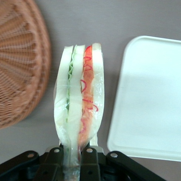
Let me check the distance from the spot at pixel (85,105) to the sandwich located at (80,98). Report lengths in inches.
Roughly 0.3in.
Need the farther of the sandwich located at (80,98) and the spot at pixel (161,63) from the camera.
The spot at pixel (161,63).
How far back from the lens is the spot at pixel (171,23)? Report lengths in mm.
Roughly 268mm.
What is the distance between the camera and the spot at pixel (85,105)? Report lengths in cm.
Roughly 12.9cm.
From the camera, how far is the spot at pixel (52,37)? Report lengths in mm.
Roughly 272mm.
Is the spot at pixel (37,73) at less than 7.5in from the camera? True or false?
False.
